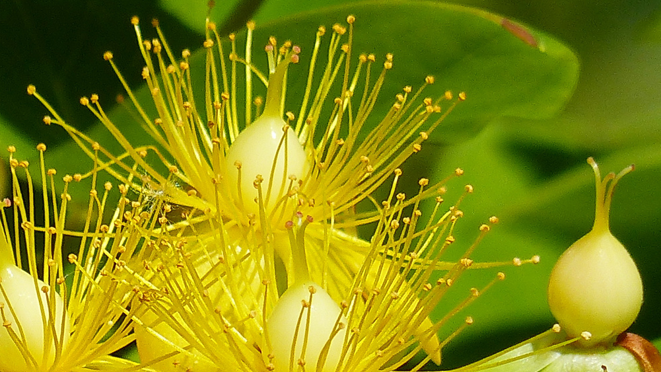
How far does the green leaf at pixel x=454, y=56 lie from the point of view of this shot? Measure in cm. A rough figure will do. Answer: 15 centimeters
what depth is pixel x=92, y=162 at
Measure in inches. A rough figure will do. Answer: 6 inches
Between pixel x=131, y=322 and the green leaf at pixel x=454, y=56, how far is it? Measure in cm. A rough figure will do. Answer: 4 centimeters
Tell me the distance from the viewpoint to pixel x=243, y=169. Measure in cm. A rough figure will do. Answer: 14 centimeters
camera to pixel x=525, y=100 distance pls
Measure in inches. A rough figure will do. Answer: 6 inches
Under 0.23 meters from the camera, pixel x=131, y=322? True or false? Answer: true
